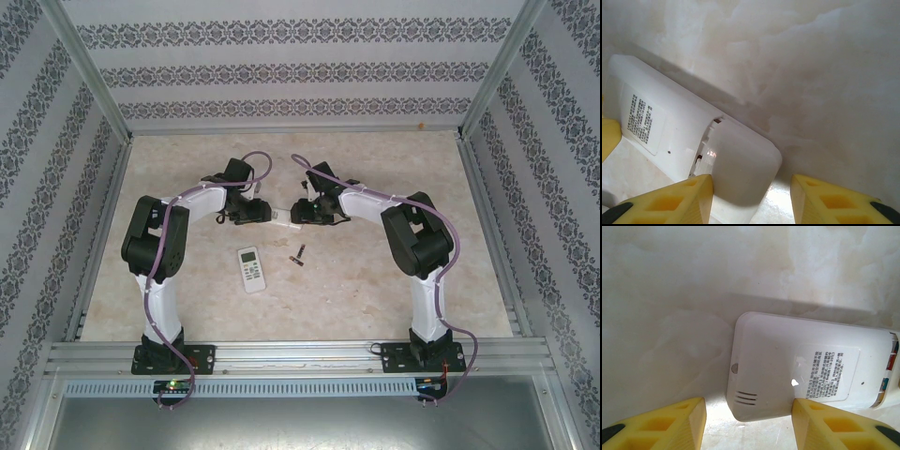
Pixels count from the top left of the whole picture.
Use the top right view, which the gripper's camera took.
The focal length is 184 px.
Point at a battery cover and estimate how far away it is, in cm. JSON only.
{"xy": [742, 163], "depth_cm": 8.7}
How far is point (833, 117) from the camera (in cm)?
8.3
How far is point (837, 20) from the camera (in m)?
0.078
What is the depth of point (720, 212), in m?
0.096
